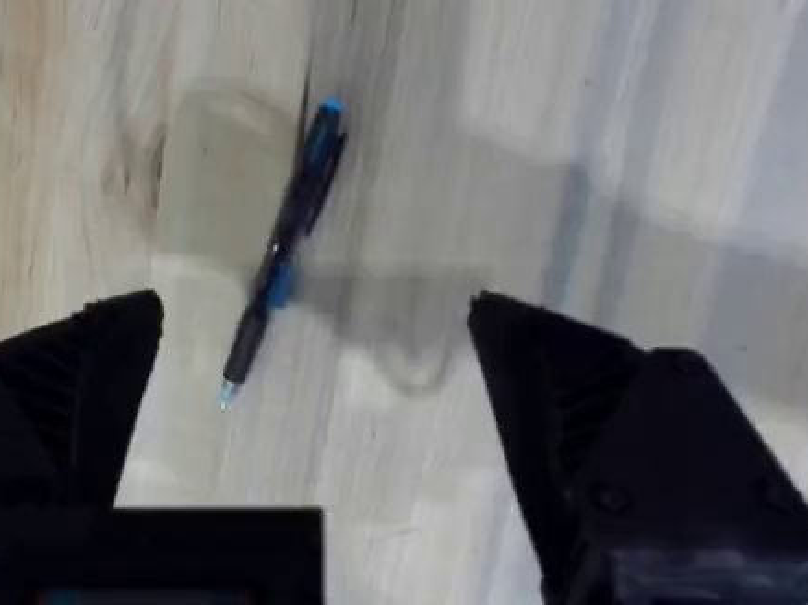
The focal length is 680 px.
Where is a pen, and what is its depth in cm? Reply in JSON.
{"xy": [323, 146], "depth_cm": 27.5}
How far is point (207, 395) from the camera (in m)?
0.32
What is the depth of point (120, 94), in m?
0.29
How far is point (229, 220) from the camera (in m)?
0.29
